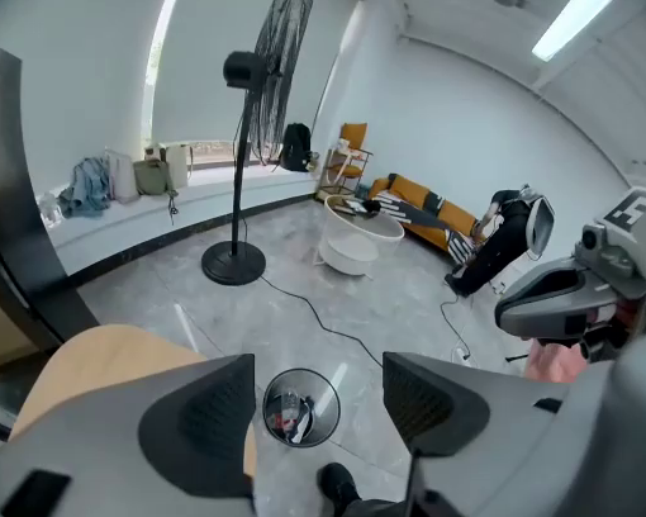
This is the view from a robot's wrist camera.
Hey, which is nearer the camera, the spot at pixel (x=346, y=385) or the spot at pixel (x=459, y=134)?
The spot at pixel (x=346, y=385) is closer to the camera.
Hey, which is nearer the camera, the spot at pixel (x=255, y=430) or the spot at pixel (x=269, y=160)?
The spot at pixel (x=255, y=430) is closer to the camera.
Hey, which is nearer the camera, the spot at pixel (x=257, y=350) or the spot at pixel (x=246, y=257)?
The spot at pixel (x=257, y=350) is closer to the camera.
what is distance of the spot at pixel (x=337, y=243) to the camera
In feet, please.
Approximately 4.4 feet.
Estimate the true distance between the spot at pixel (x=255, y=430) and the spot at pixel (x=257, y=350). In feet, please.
roughly 1.1 feet
